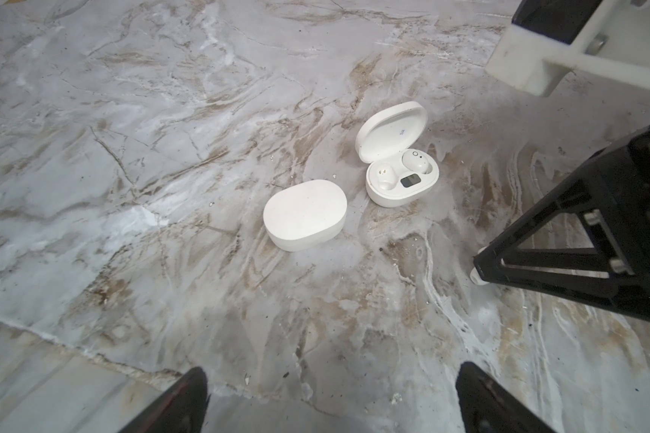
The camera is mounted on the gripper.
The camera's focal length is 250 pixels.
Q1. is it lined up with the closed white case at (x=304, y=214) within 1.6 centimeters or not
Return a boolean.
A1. false

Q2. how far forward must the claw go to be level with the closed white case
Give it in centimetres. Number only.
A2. 9.9

